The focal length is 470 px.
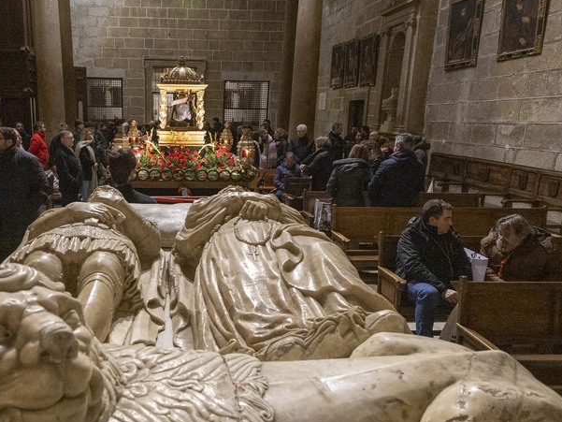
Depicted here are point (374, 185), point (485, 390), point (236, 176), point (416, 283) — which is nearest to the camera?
point (485, 390)

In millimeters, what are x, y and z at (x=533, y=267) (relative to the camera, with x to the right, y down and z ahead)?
(1578, 368, 3381)

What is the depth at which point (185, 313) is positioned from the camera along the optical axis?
2065mm

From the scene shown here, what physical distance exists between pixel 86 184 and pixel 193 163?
172 centimetres

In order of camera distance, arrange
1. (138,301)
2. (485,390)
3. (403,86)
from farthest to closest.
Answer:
(403,86) > (138,301) > (485,390)

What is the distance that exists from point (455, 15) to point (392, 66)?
79.6 inches

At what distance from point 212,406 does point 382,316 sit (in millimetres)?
796

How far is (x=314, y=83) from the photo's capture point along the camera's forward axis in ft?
30.4

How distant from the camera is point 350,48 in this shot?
12045 mm

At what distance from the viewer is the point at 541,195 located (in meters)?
6.42

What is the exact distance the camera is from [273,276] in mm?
1975

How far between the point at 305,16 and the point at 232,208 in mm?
7359

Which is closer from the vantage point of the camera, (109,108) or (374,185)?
(374,185)

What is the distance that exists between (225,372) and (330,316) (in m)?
0.58

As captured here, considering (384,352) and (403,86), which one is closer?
(384,352)

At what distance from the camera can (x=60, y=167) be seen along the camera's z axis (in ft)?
15.1

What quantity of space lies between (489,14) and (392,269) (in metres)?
5.39

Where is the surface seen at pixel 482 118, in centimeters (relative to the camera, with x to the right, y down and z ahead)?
(291, -138, 774)

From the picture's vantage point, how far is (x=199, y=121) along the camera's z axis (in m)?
9.65

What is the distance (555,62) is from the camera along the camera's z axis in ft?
21.0

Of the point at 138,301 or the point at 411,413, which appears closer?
the point at 411,413

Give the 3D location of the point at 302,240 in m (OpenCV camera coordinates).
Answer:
(0.08, 0.14, 2.28)

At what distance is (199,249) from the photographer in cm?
247
